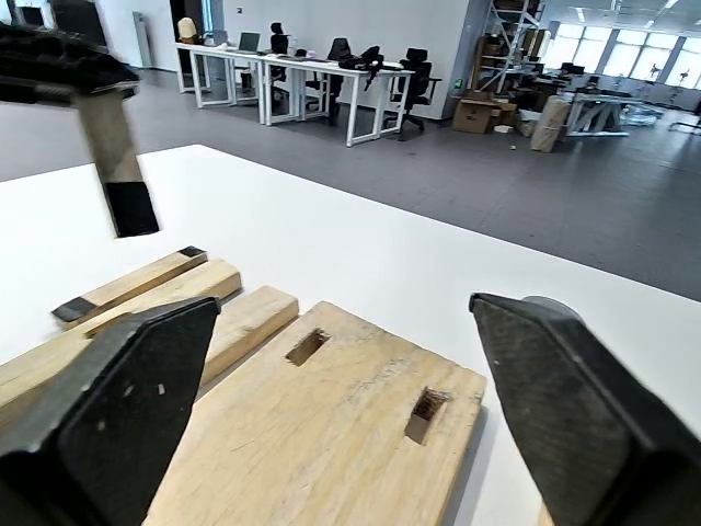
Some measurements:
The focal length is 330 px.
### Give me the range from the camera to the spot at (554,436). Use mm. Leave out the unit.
63

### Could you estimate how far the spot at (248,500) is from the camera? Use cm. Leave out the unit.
15.3

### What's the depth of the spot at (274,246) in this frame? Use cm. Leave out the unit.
39.0

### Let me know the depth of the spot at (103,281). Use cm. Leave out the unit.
31.3

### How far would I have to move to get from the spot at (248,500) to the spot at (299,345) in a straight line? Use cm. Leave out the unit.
9.8

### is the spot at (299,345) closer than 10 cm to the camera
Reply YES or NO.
NO.

